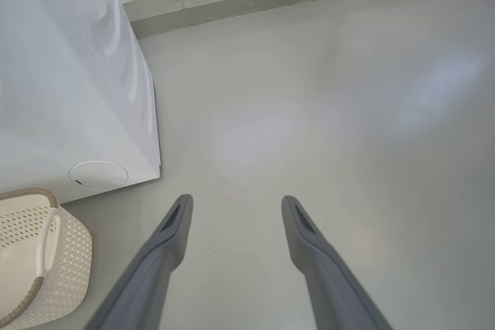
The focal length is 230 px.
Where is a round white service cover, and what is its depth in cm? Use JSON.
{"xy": [98, 174], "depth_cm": 45.3}
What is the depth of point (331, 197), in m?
0.454
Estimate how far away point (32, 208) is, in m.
0.411
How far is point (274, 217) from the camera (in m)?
0.447
